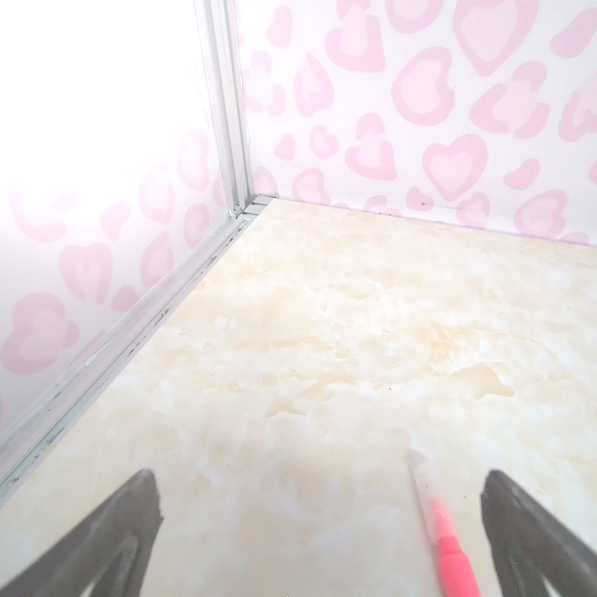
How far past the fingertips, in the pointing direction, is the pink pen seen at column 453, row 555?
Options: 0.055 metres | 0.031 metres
0.031 metres
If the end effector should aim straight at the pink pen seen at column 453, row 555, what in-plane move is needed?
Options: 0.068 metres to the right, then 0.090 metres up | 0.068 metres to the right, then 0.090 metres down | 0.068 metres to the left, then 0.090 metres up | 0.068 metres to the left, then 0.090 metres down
0.068 metres to the right, then 0.090 metres down
